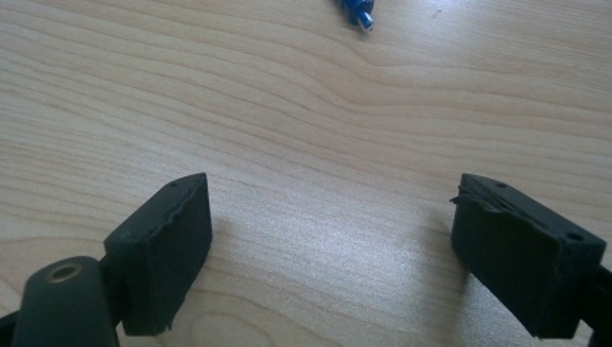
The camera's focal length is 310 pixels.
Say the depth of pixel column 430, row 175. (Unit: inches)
Maybe 4.5 in.
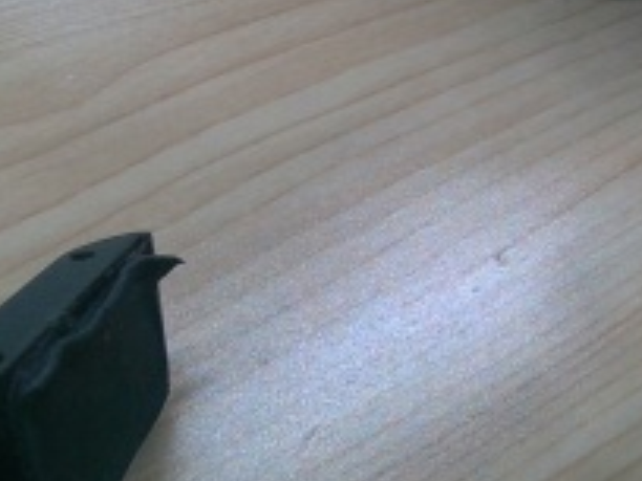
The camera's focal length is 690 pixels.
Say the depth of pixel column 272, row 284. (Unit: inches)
Maybe 4.8 in.
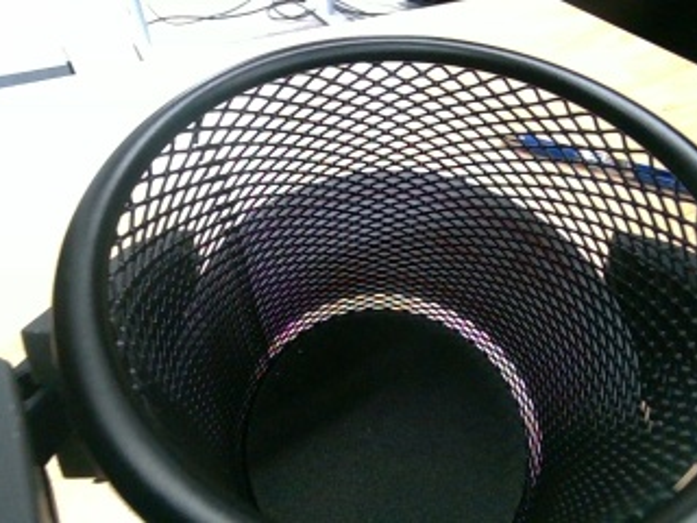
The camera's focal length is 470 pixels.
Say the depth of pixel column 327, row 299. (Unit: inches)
Maybe 5.3 in.
